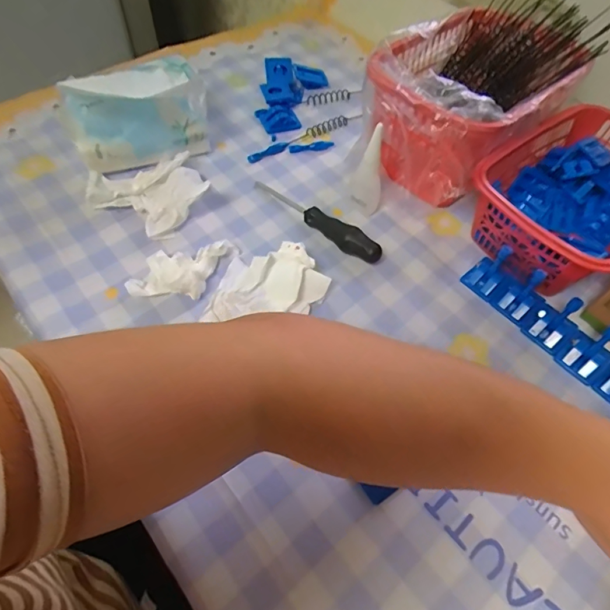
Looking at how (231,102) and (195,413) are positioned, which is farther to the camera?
(231,102)

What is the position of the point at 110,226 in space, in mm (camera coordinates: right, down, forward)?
(-190, -77, 423)

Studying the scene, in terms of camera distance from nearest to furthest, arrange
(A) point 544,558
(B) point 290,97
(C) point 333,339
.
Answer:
(C) point 333,339, (A) point 544,558, (B) point 290,97

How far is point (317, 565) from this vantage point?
0.920 ft

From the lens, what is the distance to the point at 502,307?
39.8 cm

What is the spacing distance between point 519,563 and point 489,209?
280 millimetres

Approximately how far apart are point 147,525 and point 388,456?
18.5 centimetres

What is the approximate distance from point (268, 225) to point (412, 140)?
6.33 inches

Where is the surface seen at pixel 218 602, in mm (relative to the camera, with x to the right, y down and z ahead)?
(-53, 181, 264)

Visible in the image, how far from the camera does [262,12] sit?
80.9 centimetres

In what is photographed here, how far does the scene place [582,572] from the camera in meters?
0.29

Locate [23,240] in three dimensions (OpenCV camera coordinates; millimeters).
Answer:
(-264, -60, 405)

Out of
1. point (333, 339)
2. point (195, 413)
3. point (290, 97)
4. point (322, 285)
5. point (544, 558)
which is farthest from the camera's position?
point (290, 97)

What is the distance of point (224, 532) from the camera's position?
28.7 centimetres

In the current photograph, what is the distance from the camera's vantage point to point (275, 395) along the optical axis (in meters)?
0.18

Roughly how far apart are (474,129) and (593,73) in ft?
0.99

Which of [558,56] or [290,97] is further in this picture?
[290,97]

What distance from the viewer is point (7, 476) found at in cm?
14.3

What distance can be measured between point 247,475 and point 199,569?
62mm

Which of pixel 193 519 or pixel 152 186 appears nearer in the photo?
pixel 193 519

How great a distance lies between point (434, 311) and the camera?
39.7 cm

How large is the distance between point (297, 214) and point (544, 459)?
0.30 metres

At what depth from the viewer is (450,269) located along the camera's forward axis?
0.42 m
